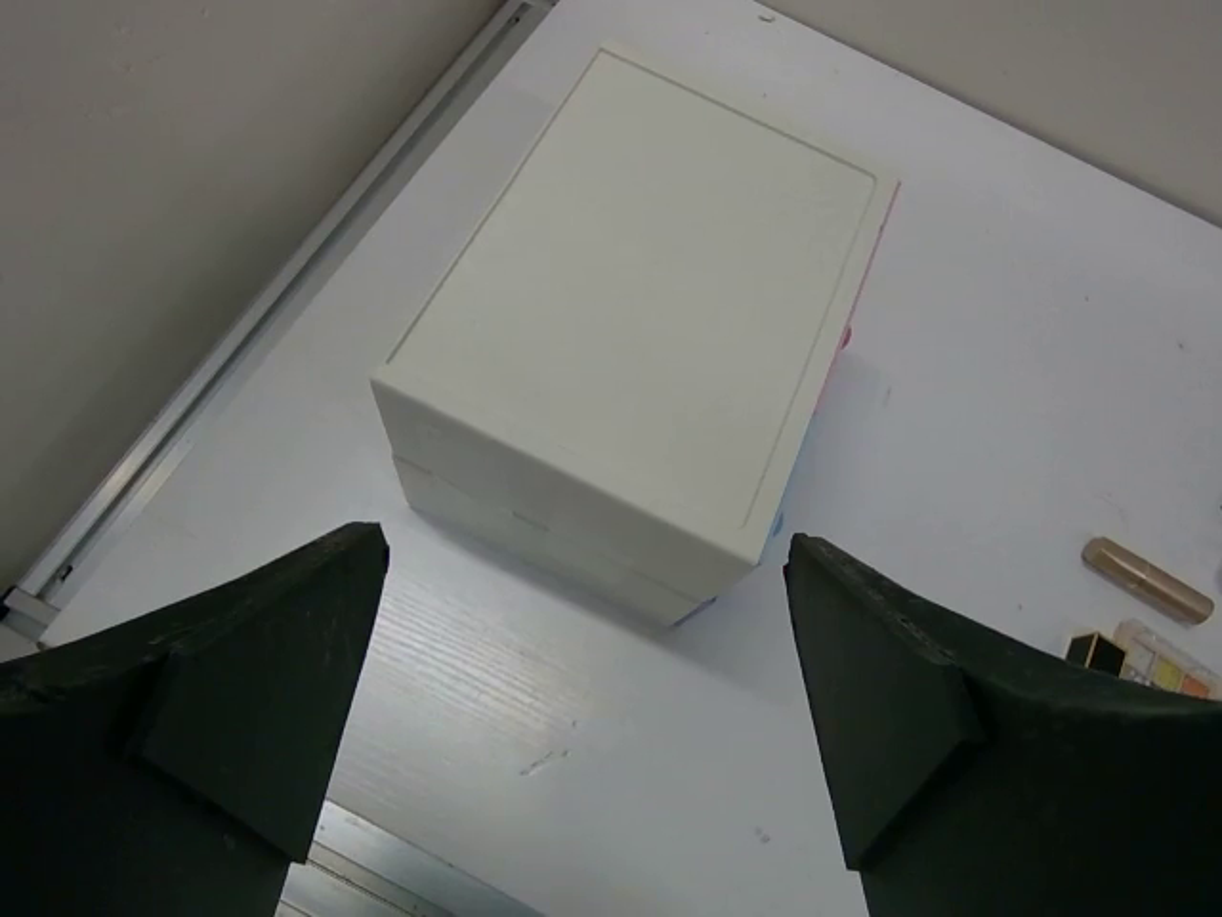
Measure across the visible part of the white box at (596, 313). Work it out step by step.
Real span ≈ 16.2 cm
Edges: (464, 251), (809, 414)
Apparent span = √((809 - 464)² + (414 - 251)²) = 382 px
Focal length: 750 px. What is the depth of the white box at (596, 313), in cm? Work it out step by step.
Distance = focal length · real span / apparent span = 750 · 16.2 / 382 = 31.8 cm
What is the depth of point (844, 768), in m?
0.114
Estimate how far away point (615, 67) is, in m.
0.371
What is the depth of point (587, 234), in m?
0.333
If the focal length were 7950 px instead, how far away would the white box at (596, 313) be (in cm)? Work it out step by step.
Distance = focal length · real span / apparent span = 7950 · 16.2 / 382 = 337.1 cm
